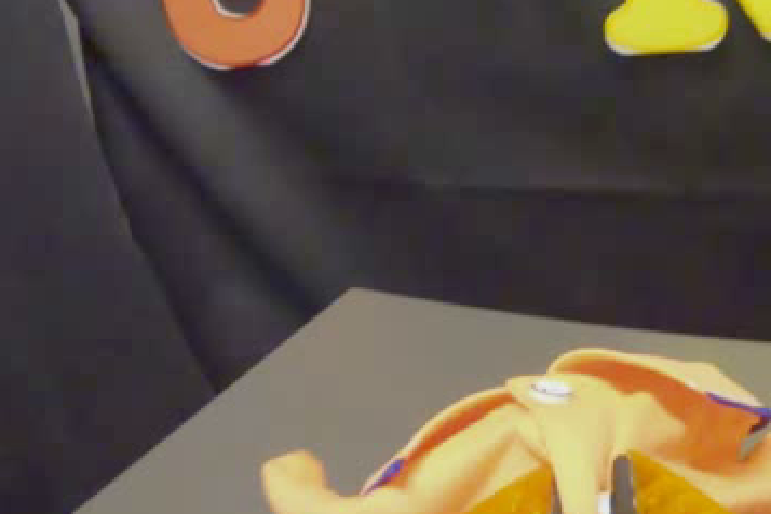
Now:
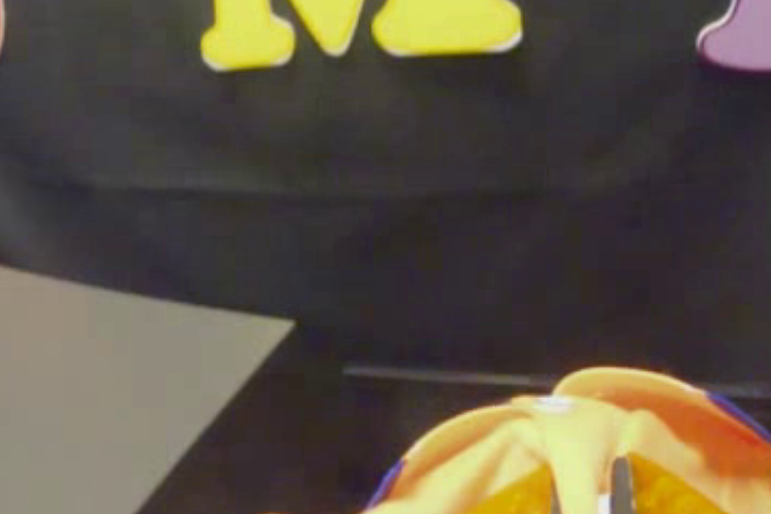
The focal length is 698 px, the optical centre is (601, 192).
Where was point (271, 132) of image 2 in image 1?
[672, 126]
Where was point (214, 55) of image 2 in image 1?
[621, 37]
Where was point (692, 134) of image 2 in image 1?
out of view
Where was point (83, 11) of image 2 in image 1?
out of view
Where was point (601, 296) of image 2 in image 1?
out of view
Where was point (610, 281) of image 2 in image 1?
out of view
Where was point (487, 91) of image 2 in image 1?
out of view
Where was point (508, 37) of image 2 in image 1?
out of view
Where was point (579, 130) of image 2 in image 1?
out of view
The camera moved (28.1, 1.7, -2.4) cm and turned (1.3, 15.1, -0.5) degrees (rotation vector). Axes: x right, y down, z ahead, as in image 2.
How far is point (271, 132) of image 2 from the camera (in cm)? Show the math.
In image 1: (672, 126)
Lens distortion: too large to triangulate
Depth ~ 73.8 cm
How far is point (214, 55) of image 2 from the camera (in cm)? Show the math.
In image 1: (621, 37)
Lens distortion: too large to triangulate
Depth ~ 68.6 cm
